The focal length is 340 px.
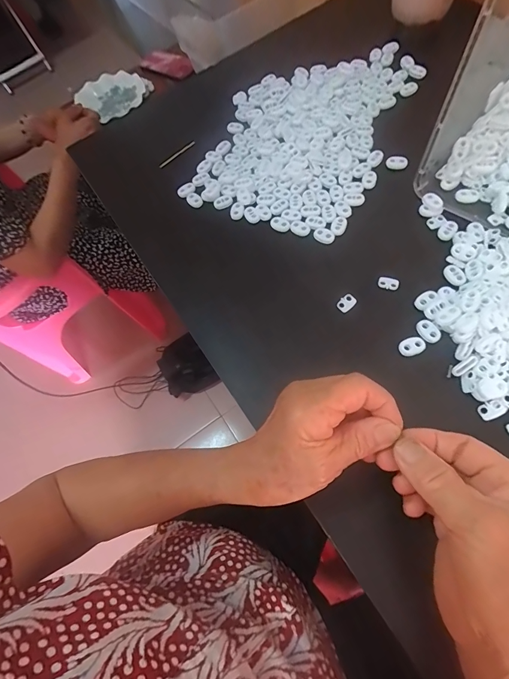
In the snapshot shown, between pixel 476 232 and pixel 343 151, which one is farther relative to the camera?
pixel 343 151

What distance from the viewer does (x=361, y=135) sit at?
1.360 feet

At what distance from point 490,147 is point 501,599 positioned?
0.389 metres

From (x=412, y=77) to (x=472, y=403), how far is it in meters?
0.424

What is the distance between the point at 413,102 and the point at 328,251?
0.786 ft

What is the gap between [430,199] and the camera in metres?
0.357

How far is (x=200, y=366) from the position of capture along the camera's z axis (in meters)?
1.080

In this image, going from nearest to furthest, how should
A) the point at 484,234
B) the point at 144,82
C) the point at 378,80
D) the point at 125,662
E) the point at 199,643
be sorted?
the point at 125,662 → the point at 199,643 → the point at 484,234 → the point at 378,80 → the point at 144,82

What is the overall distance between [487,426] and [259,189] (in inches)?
13.02

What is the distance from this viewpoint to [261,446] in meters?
0.228

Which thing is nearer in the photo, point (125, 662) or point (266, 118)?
point (125, 662)

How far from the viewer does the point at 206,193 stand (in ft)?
1.348

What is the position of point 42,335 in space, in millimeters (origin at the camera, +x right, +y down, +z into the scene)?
(-617, -11, 1006)

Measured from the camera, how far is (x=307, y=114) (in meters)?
0.436

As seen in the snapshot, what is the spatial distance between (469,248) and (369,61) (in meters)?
0.324

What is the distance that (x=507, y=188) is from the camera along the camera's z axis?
1.099 ft

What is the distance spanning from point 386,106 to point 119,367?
1.076 m

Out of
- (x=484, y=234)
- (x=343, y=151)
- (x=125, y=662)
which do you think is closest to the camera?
(x=125, y=662)

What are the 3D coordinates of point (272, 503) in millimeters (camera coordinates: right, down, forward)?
(12, 108, 227)

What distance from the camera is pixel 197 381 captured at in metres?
1.076

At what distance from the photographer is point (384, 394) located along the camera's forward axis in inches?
8.63

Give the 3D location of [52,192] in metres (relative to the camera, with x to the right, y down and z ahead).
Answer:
(-0.385, -0.281, 0.658)

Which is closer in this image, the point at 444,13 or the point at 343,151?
the point at 343,151
